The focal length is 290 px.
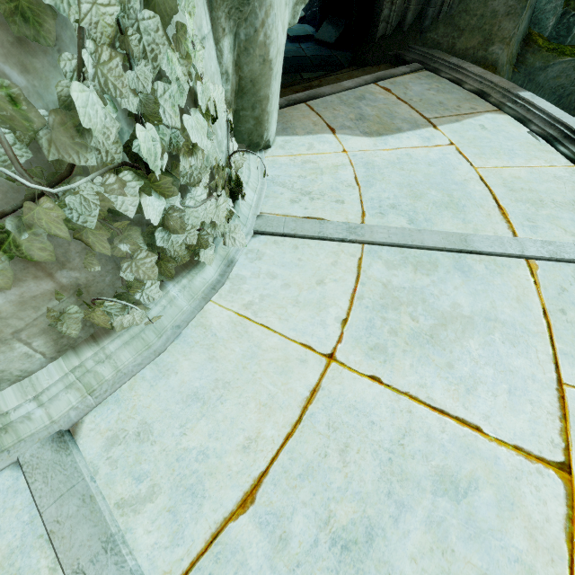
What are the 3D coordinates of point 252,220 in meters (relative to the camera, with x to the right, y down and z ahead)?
(-0.33, -0.62, 2.66)

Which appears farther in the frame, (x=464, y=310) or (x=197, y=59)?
(x=464, y=310)

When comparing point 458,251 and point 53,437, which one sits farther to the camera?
point 458,251

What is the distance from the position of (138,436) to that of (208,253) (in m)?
1.25

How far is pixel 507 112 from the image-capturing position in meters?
4.19

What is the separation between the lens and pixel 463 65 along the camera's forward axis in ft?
15.9

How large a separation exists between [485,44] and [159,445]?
24.3ft

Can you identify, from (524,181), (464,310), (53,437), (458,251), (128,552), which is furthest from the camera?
(524,181)

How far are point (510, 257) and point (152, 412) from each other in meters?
3.06

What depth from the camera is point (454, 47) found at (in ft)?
16.9

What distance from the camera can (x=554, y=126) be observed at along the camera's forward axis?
3.77 meters

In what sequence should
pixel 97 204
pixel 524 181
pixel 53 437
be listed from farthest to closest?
pixel 524 181, pixel 53 437, pixel 97 204

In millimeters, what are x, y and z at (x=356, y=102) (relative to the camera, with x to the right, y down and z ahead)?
(1026, -2757, 4293)

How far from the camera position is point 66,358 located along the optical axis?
170 cm

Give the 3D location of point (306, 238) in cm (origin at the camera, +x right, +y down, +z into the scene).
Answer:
(17, -44, 260)

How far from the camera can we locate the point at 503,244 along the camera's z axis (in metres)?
2.57

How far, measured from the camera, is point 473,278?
238 centimetres

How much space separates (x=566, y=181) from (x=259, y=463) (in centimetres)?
428

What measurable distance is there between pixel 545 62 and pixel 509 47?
80cm

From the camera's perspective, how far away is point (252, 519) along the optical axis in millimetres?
1440

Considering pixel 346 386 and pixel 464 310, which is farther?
pixel 464 310

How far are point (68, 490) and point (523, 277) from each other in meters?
3.42

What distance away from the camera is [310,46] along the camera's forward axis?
8.75m
